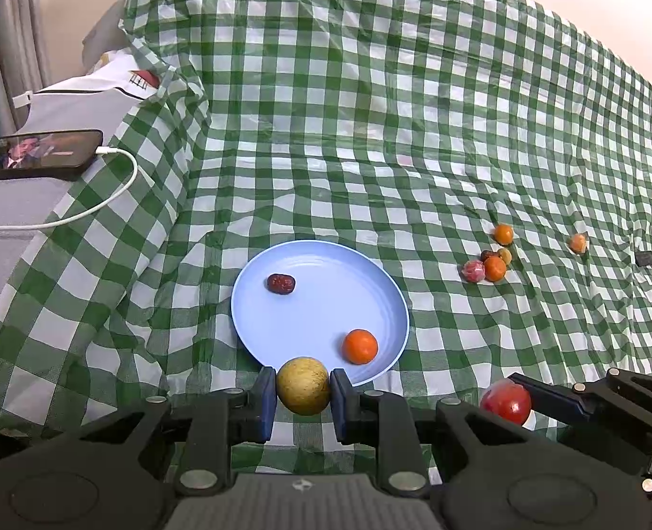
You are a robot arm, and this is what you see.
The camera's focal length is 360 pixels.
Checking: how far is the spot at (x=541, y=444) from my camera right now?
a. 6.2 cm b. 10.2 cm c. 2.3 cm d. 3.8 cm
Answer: a
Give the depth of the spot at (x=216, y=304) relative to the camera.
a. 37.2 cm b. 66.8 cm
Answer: a
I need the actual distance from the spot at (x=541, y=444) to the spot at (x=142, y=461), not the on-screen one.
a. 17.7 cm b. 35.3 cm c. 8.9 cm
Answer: c
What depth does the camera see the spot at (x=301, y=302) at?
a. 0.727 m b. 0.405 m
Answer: b
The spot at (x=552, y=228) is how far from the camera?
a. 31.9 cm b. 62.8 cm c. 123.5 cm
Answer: b
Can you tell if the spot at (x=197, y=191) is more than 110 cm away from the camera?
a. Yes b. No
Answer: b
